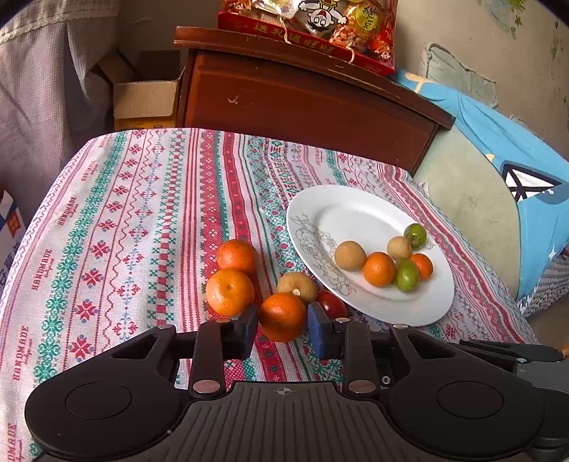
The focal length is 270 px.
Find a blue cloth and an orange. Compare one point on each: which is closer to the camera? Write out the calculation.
Blue cloth: at (480, 122), depth ≈ 33.8 cm
Orange: at (230, 291), depth ≈ 16.7 cm
Compare the depths: 16.7 < 33.8
Answer: orange
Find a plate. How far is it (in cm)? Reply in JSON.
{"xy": [326, 215], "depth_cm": 29.2}
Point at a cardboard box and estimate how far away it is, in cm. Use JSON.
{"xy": [147, 103], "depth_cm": 38.5}
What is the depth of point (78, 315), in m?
0.134
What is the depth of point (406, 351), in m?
0.074
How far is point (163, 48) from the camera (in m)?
0.513
